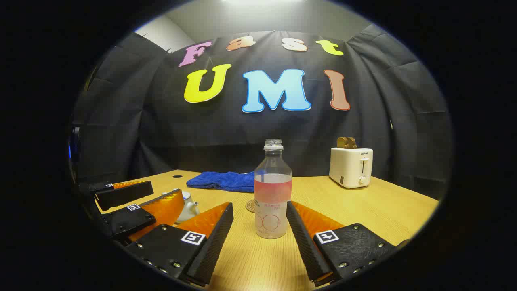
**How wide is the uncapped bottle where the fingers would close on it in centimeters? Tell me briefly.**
The width of the uncapped bottle is 5.2 cm.

